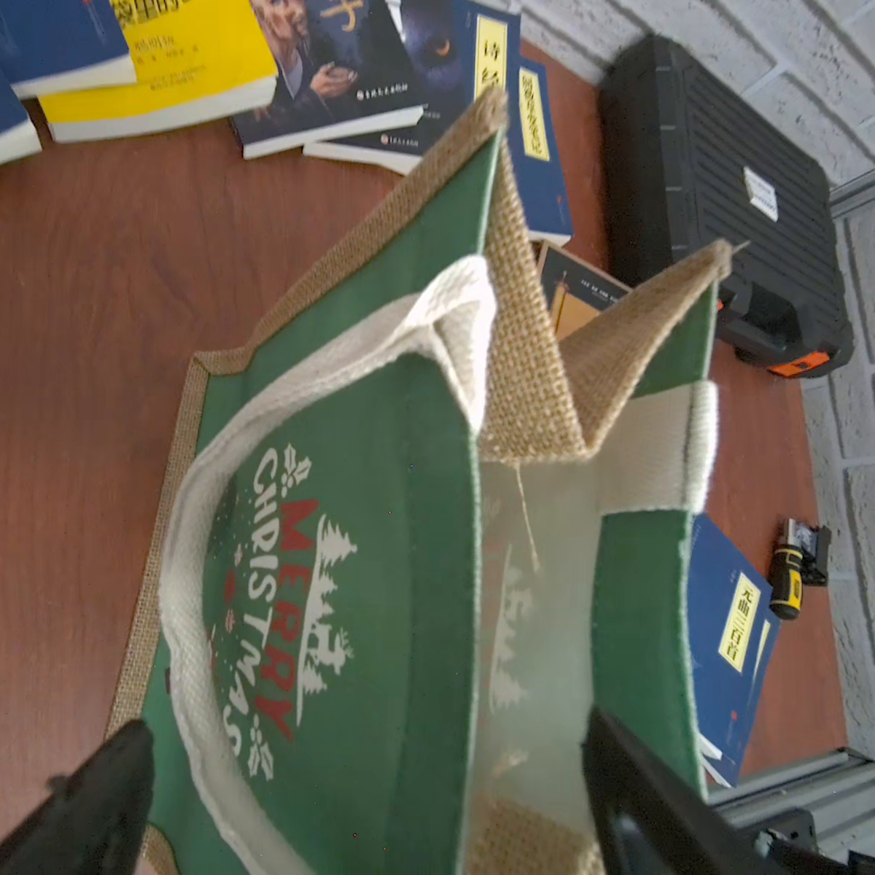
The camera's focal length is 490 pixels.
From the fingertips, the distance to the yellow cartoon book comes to 35.9 centimetres.
